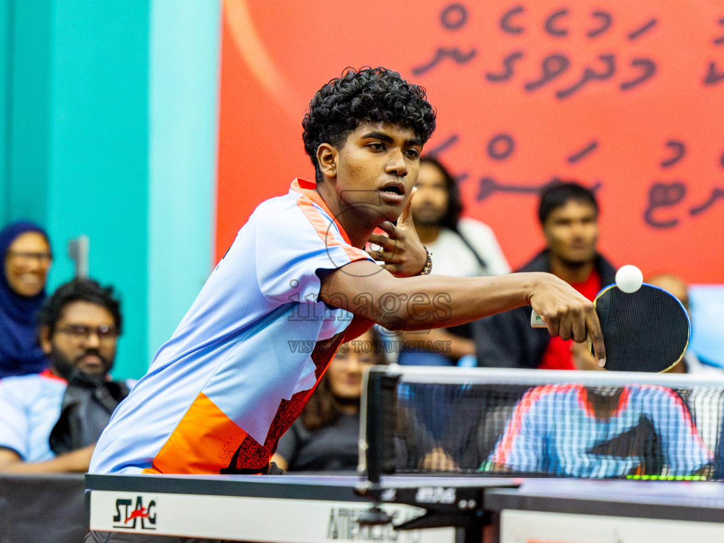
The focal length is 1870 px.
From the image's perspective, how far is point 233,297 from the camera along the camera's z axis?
451 centimetres

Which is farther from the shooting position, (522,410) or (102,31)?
(102,31)

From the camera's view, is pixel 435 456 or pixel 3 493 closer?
pixel 435 456

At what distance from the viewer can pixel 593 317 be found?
12.9 feet

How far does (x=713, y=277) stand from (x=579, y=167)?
1157 mm

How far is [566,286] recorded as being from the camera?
398 centimetres

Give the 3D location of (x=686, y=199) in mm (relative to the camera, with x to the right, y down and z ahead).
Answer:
(2163, -480, 12452)

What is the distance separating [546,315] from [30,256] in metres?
8.16

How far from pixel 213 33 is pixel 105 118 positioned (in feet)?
3.26

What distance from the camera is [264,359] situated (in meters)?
4.46

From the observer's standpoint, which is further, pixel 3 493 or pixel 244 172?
pixel 244 172

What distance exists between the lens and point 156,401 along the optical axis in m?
4.50

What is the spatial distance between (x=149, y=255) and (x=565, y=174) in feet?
9.43

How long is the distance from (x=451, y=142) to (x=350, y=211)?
25.9ft

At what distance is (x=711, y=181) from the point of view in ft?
40.9

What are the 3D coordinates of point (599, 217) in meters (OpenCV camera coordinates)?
(1.60, -0.37, 12.56)

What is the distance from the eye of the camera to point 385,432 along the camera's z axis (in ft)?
12.1

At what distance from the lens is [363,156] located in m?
4.85

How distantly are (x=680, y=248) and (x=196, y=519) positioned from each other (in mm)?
9048

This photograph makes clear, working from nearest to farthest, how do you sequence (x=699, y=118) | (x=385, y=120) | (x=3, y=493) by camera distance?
1. (x=385, y=120)
2. (x=3, y=493)
3. (x=699, y=118)

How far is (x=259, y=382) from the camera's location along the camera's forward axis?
4.44 m

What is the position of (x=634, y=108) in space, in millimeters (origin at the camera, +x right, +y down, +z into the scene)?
(1844, -1106, 12649)

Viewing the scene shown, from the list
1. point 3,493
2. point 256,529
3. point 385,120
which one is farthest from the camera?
point 3,493
